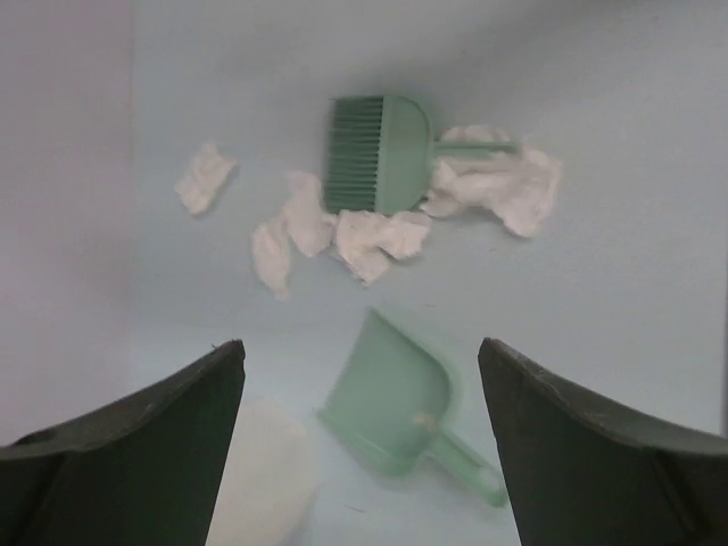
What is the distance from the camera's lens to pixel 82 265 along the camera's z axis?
1.911 ft

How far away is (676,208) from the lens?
0.346 metres

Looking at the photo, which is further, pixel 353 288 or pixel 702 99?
pixel 353 288

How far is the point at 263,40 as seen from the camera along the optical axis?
52.9 cm

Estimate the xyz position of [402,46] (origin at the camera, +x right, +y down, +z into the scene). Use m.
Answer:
(0.035, -0.233, 0.447)

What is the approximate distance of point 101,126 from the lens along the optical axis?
0.598 m

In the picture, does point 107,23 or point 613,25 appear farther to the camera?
point 107,23

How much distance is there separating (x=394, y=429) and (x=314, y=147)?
0.320 meters

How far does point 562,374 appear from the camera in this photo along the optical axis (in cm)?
38.8

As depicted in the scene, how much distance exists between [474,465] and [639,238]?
25.3 centimetres

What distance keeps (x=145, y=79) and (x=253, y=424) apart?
1.674 ft

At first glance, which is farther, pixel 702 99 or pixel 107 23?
pixel 107 23

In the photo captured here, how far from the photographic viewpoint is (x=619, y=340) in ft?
1.203

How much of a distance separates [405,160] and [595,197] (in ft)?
0.587

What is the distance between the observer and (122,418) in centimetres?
9.1

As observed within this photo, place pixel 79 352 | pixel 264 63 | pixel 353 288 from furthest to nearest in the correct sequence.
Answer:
pixel 79 352
pixel 264 63
pixel 353 288

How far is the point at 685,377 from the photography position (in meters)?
0.347

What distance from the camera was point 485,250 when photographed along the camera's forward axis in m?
0.415

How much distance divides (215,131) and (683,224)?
51.7 cm

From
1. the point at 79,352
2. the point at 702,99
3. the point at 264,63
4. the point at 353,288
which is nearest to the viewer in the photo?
the point at 702,99

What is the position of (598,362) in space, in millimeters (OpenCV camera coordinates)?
(196, 73, 374)

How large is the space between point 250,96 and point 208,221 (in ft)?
0.546

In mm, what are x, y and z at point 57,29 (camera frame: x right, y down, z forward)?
(-384, -306, 545)
